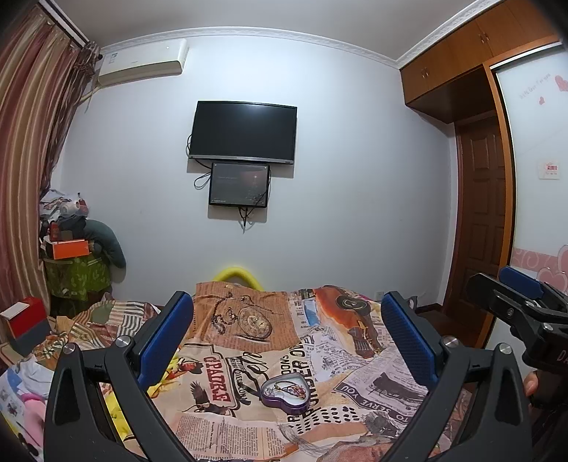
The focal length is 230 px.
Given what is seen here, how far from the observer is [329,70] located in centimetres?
155.3

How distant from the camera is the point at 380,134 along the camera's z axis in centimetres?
167.9

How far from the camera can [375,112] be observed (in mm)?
1654

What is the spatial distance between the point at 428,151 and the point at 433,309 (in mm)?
1646

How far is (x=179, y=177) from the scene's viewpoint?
4.796 feet

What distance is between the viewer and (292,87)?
1.52 m

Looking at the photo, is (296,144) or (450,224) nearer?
(296,144)

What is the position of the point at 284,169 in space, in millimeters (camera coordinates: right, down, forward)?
(-1, -437, 1580)

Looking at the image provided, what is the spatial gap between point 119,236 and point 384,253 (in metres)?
2.17

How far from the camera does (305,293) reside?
103.0cm

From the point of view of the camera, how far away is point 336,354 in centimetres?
52.1

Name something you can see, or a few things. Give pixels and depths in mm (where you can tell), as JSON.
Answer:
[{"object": "purple heart-shaped jewelry box", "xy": [286, 391], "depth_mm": 370}, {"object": "TV", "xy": [243, 132], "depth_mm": 1436}, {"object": "red box", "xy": [24, 320]}, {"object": "newspaper-print bedspread", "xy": [228, 426]}]

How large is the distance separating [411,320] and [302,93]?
6.030ft

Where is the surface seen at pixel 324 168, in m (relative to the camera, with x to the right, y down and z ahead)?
(0.298, -0.467, 1.626)

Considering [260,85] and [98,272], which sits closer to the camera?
[98,272]

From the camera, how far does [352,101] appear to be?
5.286ft

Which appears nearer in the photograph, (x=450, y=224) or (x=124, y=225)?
(x=124, y=225)

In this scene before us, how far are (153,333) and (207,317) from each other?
662mm
